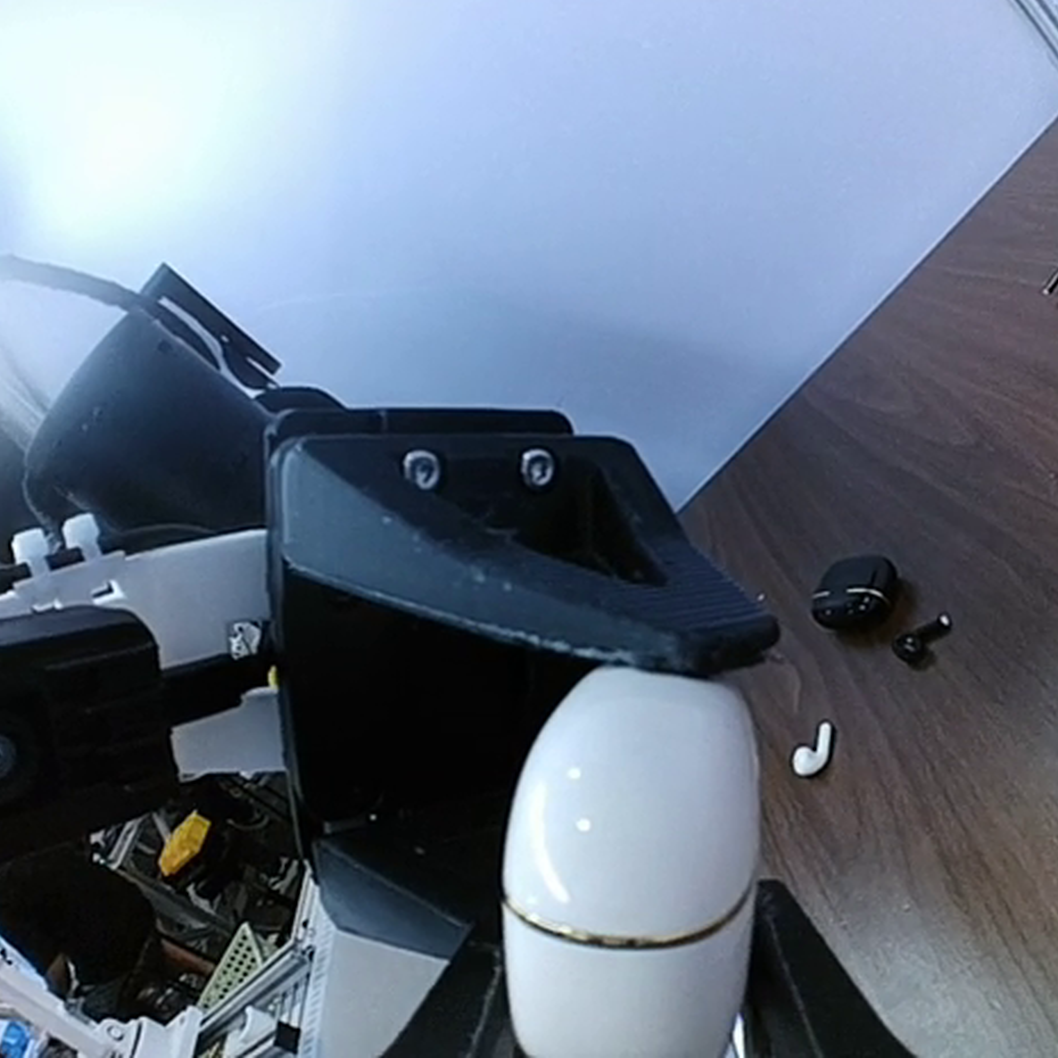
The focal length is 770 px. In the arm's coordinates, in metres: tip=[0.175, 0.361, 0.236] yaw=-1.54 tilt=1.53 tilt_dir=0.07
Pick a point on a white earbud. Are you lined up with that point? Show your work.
White earbud: pixel (811, 761)
Where the gripper would land if lowered straight down: right of the image
Error right in the image ≈ -0.078 m
Error up in the image ≈ 0.224 m
Image right, in the arm's axes = (cos(yaw), sin(yaw)) = (cos(-1.54), sin(-1.54)) = (0.031, -1.000)
Image up, in the arm's axes = (-sin(yaw), cos(yaw)) = (1.000, 0.031)
Move = error right · image right + error up · image up = -0.078 · (0.031, -1.000) + 0.224 · (1.000, 0.031) = (0.222, 0.085) m
Target = tip + move = (0.175, 0.361) + (0.222, 0.085) = (0.397, 0.446) m
Distance to move = √(0.222² + 0.085²) = 0.238 m
Lined up (within 0.02 m)? 0.238 ≥ 0.02, so no
